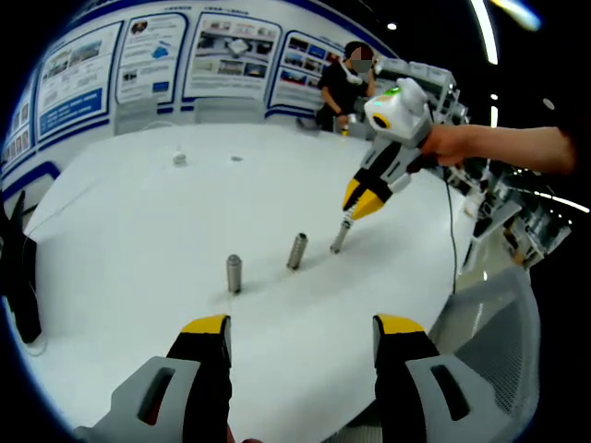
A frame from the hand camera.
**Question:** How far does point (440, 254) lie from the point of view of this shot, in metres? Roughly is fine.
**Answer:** ~0.39 metres

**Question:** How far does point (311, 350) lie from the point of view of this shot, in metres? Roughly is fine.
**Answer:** ~0.18 metres

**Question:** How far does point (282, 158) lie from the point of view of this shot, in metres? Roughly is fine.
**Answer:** ~0.61 metres

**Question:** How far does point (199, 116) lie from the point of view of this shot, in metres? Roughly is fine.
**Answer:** ~0.84 metres

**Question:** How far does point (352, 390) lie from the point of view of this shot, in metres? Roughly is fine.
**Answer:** ~0.14 metres

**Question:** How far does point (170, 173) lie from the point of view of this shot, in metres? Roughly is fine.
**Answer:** ~0.39 metres

